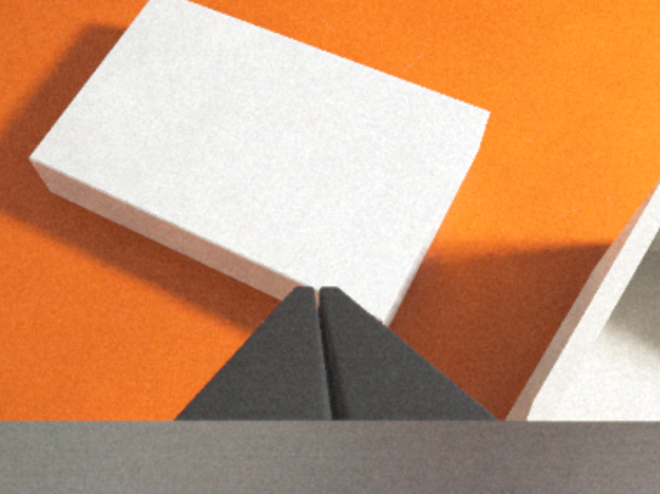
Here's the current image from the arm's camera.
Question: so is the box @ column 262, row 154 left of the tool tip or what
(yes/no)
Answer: Yes

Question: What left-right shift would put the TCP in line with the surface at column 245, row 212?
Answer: Left: 20 millimetres

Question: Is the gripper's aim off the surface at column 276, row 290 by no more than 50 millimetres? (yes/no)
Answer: No

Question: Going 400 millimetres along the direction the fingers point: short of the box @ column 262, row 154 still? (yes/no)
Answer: No

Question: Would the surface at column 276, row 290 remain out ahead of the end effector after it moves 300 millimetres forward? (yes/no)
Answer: No

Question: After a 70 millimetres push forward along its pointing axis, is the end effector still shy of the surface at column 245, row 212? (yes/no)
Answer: Yes

